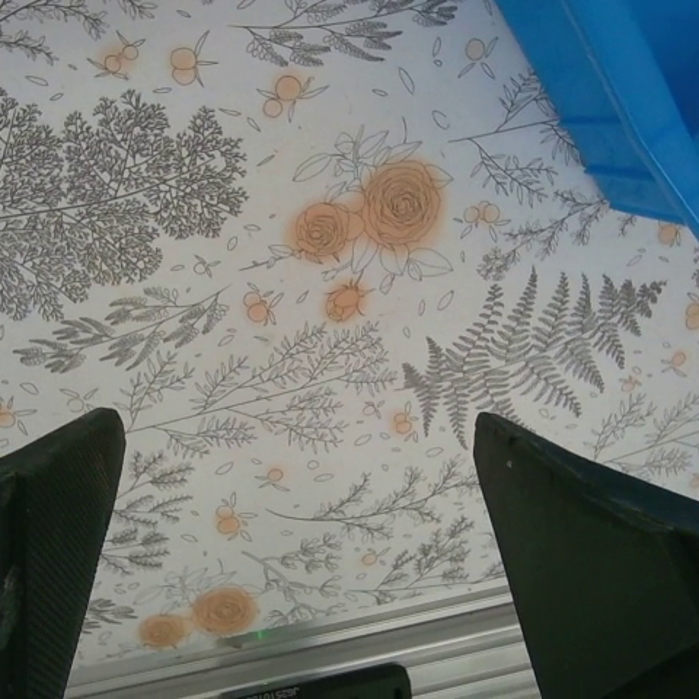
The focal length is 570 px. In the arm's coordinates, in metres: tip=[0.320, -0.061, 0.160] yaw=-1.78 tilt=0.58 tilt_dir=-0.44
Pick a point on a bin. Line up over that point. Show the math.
Bin: pixel (647, 102)
Going straight down, the gripper lands at: (256, 298)
Error right in the image ≈ 0.137 m
Error up in the image ≈ 0.085 m
Image right, in the arm's axes = (cos(yaw), sin(yaw)) = (cos(-1.78), sin(-1.78)) = (-0.208, -0.978)
Image up, in the arm's axes = (-sin(yaw), cos(yaw)) = (0.978, -0.208)
Move = error right × image right + error up × image up = 0.137 × (-0.208, -0.978) + 0.085 × (0.978, -0.208) = (0.055, -0.152) m
New position = tip + move = (0.320, -0.061) + (0.055, -0.152) = (0.375, -0.213) m
Length of the move = √(0.055² + (-0.152)²) = 0.162 m
Lined up to begin with (within 0.02 m)? 0.162 ≥ 0.02, so no
